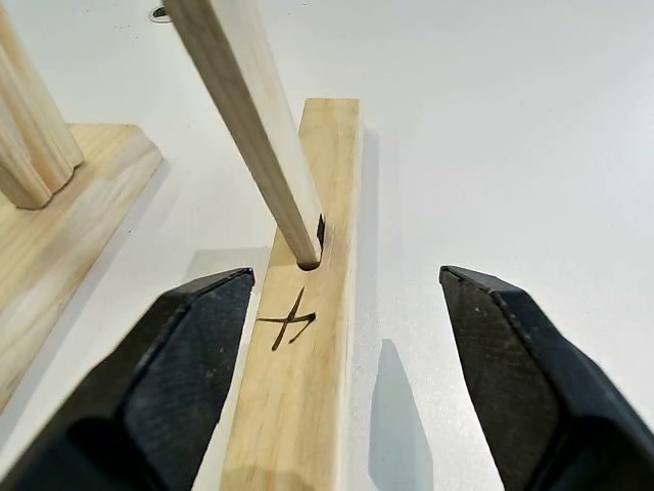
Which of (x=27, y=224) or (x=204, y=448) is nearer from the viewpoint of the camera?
(x=204, y=448)

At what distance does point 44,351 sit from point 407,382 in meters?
0.161

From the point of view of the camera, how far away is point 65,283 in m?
0.153

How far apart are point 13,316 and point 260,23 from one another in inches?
6.53

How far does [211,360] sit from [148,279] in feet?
0.350

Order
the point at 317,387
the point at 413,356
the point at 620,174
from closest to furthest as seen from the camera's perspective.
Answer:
the point at 317,387, the point at 413,356, the point at 620,174

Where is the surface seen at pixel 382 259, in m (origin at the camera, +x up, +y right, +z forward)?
(0.000, 0.021, 0.154)

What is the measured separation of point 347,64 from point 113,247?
212 millimetres

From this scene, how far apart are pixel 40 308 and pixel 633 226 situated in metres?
0.288

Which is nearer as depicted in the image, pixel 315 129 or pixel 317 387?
pixel 317 387

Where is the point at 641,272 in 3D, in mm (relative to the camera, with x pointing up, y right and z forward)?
(-6, 136, 140)

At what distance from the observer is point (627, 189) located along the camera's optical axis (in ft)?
0.542

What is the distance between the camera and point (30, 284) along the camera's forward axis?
141mm

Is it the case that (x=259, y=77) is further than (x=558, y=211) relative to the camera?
No

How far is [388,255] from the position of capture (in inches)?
6.09

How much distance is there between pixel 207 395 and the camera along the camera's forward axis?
73 millimetres

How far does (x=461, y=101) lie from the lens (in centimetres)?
21.4

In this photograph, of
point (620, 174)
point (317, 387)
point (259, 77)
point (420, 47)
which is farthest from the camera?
point (420, 47)

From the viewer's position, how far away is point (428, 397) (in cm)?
11.9

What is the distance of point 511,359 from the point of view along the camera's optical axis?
0.063m

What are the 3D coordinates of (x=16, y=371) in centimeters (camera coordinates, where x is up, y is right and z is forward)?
(-4.9, -14.2, 13.4)

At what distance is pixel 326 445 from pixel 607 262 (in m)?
0.148

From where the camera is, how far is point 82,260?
161 mm
